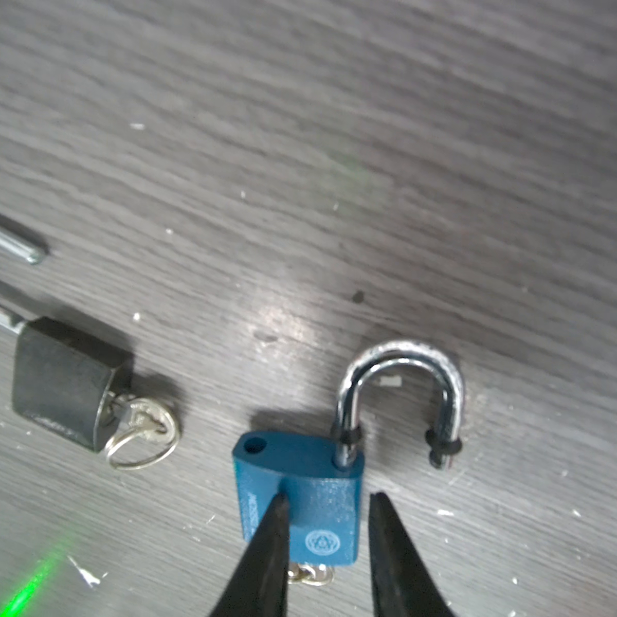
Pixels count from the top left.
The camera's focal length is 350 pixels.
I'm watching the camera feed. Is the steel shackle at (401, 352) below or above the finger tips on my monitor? In the frame, the steel shackle at (401, 352) is above the finger tips.
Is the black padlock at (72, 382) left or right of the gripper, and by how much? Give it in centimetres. Maybe 7.2 centimetres to the left.
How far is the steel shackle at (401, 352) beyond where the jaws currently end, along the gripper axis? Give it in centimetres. 1.1 centimetres or so.
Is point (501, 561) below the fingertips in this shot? Yes.
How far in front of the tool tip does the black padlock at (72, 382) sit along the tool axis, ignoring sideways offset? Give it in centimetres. 1.7 centimetres or so.
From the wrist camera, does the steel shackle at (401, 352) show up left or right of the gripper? I'm going with right.
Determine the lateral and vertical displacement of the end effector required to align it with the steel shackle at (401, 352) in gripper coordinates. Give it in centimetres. Go 1.8 centimetres to the right and 4.0 centimetres up.
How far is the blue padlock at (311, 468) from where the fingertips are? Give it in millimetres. 12 millimetres in a straight line.
